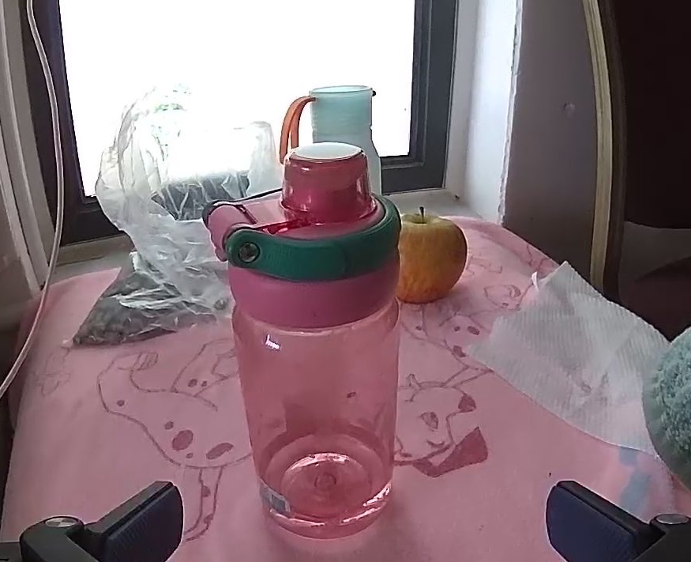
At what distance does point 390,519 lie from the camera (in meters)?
0.286

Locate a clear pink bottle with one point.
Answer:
(317, 376)

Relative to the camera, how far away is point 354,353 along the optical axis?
228 millimetres

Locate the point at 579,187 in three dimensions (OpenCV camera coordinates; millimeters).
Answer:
(278, -117, 660)

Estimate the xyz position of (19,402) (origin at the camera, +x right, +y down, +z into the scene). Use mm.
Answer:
(-252, 87, 395)

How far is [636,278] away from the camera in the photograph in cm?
56.6

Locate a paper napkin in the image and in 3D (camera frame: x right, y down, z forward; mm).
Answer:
(568, 352), at (165, 51, 410)

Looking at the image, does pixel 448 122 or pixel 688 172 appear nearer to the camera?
pixel 688 172

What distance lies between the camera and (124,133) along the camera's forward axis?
1.190 feet

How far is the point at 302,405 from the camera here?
235 mm

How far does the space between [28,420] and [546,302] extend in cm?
41.6

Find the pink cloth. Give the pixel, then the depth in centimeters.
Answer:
(490,550), 26.5 centimeters

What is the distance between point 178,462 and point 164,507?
0.718ft

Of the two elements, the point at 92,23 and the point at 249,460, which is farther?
the point at 92,23

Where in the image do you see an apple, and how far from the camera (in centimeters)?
[432,256], 46.1 centimeters

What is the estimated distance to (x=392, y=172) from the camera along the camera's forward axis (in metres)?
0.716

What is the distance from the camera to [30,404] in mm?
381

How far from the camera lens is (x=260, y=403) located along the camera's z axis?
243 mm

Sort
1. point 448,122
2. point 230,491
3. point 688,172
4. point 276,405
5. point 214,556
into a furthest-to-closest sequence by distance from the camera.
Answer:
1. point 448,122
2. point 688,172
3. point 230,491
4. point 214,556
5. point 276,405

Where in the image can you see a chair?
[687, 92]

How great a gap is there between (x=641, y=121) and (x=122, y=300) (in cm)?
52.8

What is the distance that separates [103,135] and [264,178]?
256 mm

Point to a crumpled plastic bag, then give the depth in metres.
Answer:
(174, 202), 0.429 metres
